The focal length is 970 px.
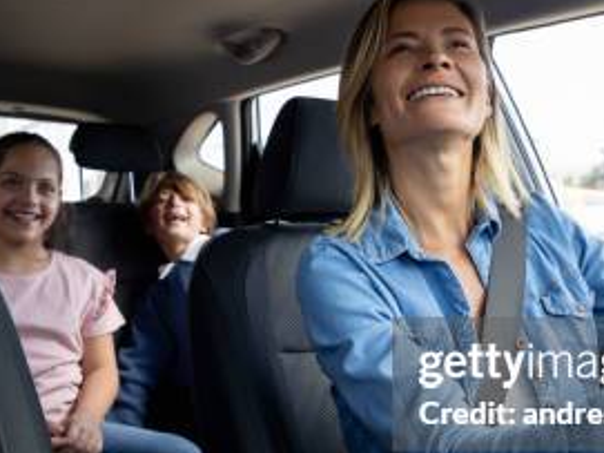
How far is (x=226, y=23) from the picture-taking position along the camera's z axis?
344cm

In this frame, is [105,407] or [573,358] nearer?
[573,358]

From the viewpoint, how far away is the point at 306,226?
1.93m

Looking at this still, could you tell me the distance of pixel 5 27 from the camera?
350 cm

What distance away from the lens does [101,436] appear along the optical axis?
2.57 m

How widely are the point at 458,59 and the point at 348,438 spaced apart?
62 centimetres

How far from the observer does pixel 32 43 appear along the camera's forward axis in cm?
372

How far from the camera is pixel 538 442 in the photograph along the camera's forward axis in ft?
3.22

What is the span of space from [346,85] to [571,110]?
1228 millimetres

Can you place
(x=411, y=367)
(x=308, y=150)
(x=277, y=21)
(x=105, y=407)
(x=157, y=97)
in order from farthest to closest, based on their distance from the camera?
(x=157, y=97), (x=277, y=21), (x=105, y=407), (x=308, y=150), (x=411, y=367)

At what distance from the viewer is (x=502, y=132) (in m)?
1.69

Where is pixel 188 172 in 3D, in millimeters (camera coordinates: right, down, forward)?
(-529, -248, 4496)

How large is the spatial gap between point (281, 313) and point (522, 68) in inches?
59.0

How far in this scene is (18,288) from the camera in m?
2.70

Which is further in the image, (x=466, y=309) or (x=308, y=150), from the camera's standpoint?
(x=308, y=150)

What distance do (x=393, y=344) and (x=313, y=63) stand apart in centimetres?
246

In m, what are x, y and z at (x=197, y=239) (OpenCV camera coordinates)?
(-0.41, 0.05, 3.74)

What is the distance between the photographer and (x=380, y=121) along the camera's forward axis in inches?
62.4

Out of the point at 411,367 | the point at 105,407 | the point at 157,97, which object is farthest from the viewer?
the point at 157,97

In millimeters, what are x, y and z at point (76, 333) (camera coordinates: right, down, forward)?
(-635, 302, 2722)

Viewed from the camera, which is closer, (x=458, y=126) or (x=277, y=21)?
(x=458, y=126)

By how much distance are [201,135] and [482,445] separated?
3463 millimetres

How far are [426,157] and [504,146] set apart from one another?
0.70 ft
